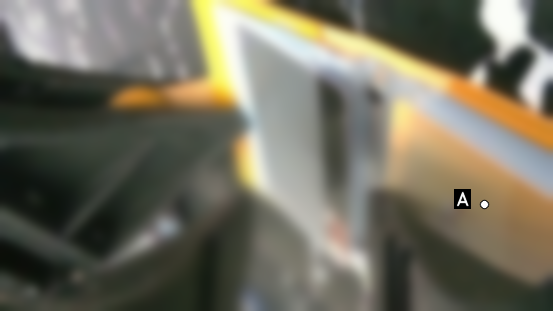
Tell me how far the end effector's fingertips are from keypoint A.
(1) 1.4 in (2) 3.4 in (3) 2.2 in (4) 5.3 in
3
